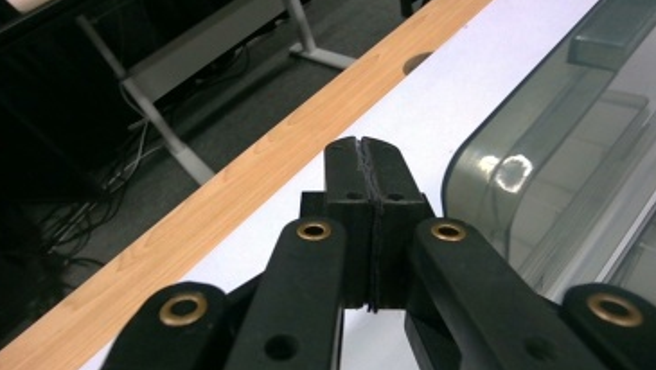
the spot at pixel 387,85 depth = 41.1 cm.
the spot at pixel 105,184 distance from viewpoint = 170.7 cm.
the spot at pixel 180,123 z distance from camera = 185.9 cm.
